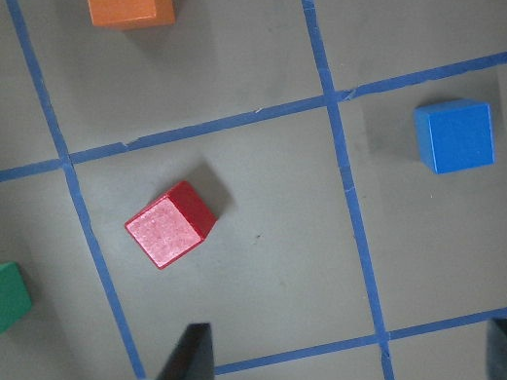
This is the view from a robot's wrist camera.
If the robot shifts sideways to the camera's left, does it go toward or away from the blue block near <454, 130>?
away from
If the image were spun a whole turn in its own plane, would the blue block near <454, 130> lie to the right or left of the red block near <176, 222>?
right
